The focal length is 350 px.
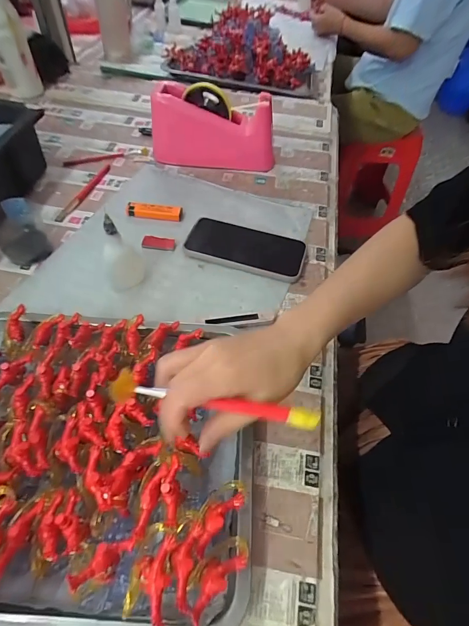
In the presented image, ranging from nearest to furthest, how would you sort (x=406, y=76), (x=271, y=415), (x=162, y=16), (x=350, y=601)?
(x=271, y=415), (x=350, y=601), (x=406, y=76), (x=162, y=16)

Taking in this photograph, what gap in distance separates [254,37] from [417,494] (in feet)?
3.036

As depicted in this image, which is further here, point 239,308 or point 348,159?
point 348,159

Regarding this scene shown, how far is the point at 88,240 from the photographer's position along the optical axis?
1.608ft

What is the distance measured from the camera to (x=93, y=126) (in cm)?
69.8

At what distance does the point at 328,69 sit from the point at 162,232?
0.817 metres

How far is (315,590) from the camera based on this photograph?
0.271 meters

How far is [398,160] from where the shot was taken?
1340mm

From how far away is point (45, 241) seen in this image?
48.4 cm

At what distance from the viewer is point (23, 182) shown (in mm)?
519

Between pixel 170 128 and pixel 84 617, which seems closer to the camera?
pixel 84 617

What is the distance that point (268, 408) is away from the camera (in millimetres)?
243

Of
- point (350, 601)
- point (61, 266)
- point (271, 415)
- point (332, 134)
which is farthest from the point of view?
point (332, 134)

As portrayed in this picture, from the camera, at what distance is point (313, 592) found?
0.270m

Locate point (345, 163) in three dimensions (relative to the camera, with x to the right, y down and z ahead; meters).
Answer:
(0.382, -0.514, 1.207)

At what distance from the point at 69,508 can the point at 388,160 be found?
1466mm

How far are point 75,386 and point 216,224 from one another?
0.303 metres

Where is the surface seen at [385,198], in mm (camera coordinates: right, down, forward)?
(807, -610, 1869)

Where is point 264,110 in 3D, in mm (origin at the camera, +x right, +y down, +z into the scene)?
(47, -315, 547)

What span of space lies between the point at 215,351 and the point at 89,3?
1.354 meters

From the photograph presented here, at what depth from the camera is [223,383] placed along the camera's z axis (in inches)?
9.30

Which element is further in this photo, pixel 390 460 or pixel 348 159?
pixel 348 159

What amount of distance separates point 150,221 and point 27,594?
0.435 metres
